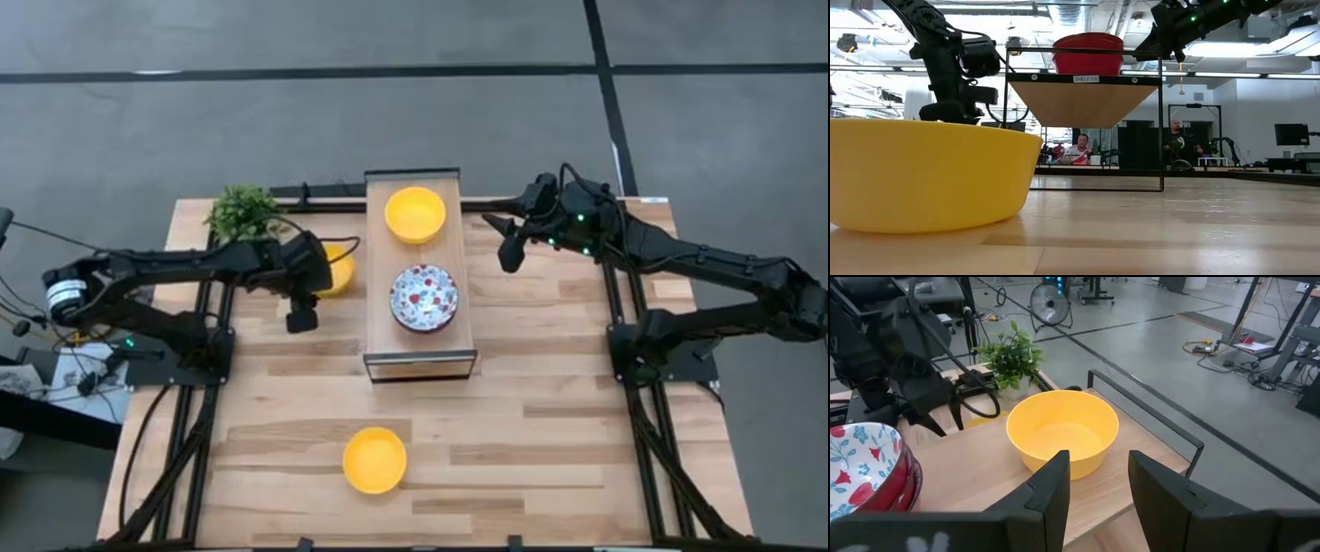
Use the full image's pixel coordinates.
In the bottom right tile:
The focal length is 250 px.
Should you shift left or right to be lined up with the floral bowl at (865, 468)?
From what I can see, left.
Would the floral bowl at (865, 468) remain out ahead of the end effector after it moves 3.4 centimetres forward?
yes
